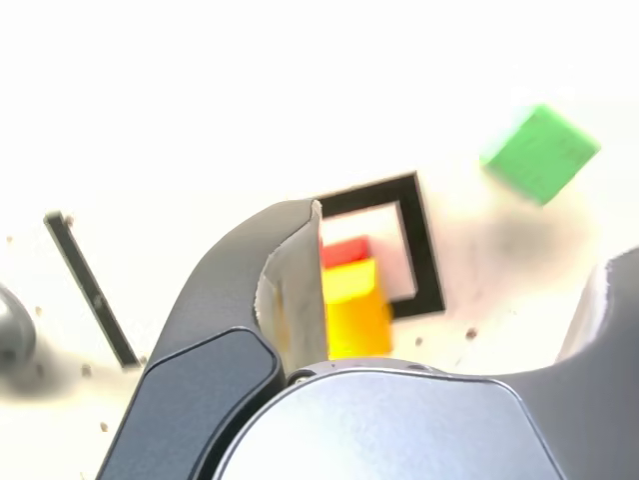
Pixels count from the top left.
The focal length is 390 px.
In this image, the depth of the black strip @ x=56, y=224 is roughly 0.310 meters.
